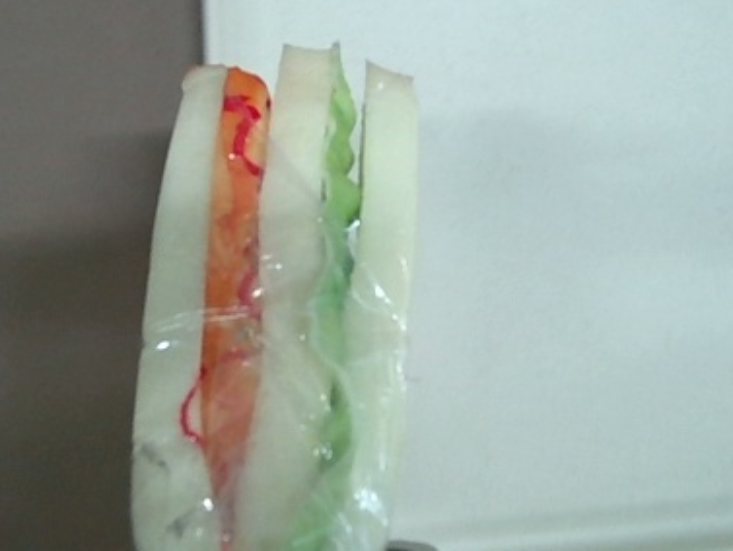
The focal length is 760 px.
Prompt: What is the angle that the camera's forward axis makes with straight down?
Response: Around 12 degrees

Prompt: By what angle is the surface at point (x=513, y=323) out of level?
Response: Around 0 degrees

